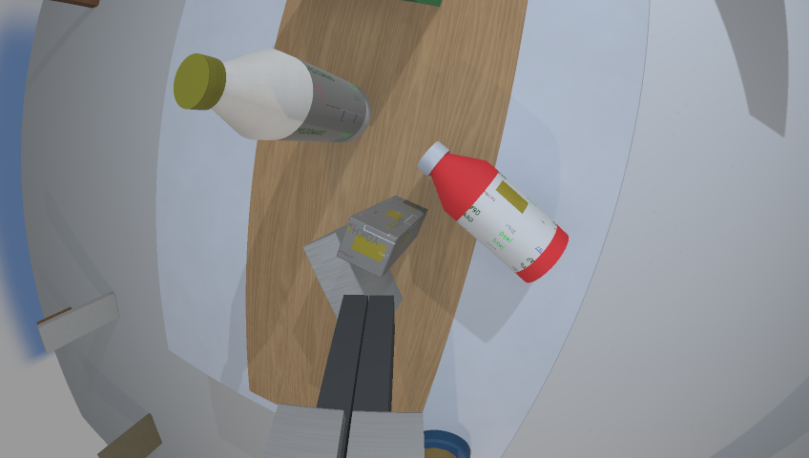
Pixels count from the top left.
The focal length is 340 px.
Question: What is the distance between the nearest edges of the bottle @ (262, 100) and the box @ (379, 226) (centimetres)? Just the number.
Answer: 7.1

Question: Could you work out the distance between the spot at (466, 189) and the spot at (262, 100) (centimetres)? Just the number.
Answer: 16.2

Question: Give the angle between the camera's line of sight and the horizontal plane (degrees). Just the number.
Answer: 71

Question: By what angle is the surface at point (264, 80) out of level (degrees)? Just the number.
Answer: 65

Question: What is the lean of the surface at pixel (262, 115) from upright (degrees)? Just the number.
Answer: 25

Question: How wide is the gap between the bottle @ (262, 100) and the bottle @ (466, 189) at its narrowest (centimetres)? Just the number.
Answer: 6.9

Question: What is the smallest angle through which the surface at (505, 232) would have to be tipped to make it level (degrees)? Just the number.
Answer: 8

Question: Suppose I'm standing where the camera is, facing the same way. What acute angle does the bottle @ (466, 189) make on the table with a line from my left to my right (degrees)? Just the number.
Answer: 39

